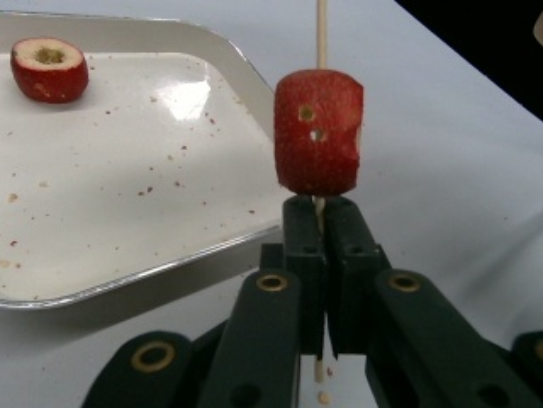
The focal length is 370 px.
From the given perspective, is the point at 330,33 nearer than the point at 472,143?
No

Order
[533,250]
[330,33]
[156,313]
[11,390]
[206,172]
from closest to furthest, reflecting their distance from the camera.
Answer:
[11,390] → [156,313] → [206,172] → [533,250] → [330,33]

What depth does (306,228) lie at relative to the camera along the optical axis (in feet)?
0.28

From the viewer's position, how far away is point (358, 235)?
0.08 metres

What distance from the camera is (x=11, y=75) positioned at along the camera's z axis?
171 mm

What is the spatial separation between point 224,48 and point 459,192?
17.5 centimetres

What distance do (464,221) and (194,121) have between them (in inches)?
6.64

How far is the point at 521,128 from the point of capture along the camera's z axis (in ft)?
1.13

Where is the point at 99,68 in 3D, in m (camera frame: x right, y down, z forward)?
(-0.090, -0.070, 0.193)

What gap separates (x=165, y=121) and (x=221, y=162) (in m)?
0.04

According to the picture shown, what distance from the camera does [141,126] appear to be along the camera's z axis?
177 mm

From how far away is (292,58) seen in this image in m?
0.28

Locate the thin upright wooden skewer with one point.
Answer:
(321, 34)

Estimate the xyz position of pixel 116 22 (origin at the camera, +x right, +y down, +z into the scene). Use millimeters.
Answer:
(-84, -98, 199)

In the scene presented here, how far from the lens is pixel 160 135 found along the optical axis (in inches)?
6.99

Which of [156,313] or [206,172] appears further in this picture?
[206,172]

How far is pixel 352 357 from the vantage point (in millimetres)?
136

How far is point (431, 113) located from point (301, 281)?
0.897ft
